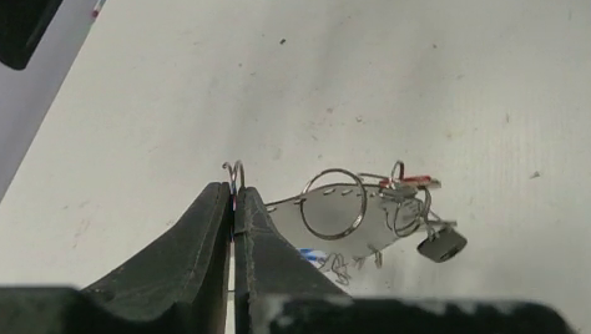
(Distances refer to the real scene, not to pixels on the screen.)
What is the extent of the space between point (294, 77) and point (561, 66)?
23.7cm

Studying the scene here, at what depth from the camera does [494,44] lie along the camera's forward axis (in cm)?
43.9

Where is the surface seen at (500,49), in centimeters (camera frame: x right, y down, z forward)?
(16.1, -9.4, 43.4)

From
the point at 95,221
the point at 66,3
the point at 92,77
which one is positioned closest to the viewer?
the point at 95,221

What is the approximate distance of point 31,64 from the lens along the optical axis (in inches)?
31.58

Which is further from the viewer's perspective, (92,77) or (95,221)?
(92,77)

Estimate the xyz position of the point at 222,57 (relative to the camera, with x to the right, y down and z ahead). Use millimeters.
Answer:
(-86, -127, 619)

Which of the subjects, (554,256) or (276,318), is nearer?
(276,318)

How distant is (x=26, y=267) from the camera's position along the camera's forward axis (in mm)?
607

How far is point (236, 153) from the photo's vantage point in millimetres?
526

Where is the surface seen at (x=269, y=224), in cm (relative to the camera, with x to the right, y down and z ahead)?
(-0.5, 1.2, 11.2)

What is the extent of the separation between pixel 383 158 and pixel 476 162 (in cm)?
7.2

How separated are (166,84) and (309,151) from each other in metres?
0.257

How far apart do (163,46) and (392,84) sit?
14.11 inches

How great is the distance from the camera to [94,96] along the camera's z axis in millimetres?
731

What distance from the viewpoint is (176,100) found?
0.623m

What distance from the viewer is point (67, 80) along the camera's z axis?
0.799 m

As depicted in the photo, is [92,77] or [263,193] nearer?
[263,193]

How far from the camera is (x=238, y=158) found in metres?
0.520

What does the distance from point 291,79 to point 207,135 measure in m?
0.106

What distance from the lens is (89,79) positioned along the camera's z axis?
2.512ft

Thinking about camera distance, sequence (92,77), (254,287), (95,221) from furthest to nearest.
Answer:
(92,77) > (95,221) > (254,287)
